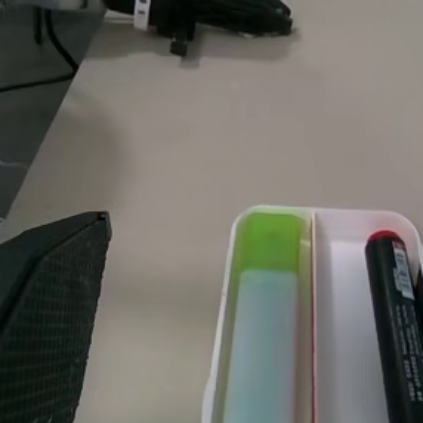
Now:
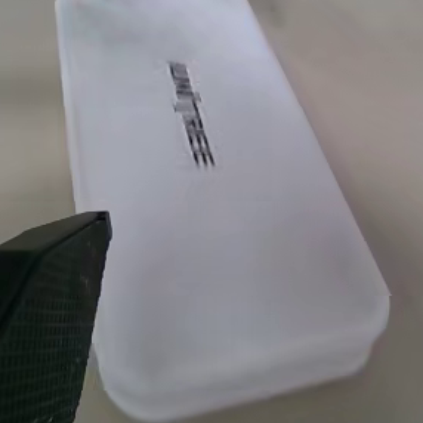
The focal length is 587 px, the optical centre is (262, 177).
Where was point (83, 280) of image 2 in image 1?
on the gripper
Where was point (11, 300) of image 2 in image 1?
on the gripper
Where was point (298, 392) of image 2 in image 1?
out of view
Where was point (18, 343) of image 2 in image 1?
on the gripper
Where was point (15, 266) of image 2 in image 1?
on the gripper
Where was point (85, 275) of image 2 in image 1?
on the gripper
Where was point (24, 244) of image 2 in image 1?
on the gripper
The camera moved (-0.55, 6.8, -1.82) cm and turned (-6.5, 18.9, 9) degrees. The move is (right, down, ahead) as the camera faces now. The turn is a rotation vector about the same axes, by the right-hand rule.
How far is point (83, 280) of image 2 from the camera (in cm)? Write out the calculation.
In image 1: it moves with the camera, so can't triangulate
Estimated depth ≈ 8.8 cm
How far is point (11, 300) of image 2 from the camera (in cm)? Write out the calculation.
In image 1: it moves with the camera, so can't triangulate
Estimated depth ≈ 6.6 cm
